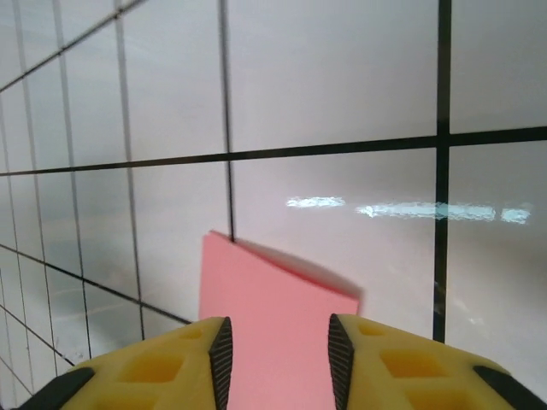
Operator: How far is the pink paper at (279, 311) in front of your fingers, counting only the direction they point? Tell me briefly.
Robot: Around 5.4 centimetres forward.
